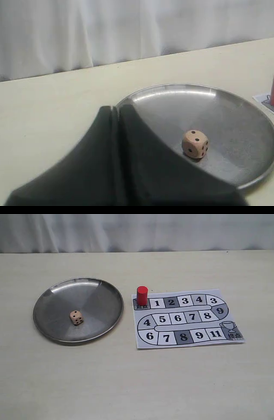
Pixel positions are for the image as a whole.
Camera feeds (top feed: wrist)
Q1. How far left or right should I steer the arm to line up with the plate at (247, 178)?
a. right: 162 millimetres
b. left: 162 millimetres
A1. a.

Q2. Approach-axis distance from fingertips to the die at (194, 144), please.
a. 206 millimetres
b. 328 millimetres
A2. a.

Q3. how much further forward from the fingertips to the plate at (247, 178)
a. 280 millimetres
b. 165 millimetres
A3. b.

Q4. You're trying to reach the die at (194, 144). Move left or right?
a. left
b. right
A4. b.

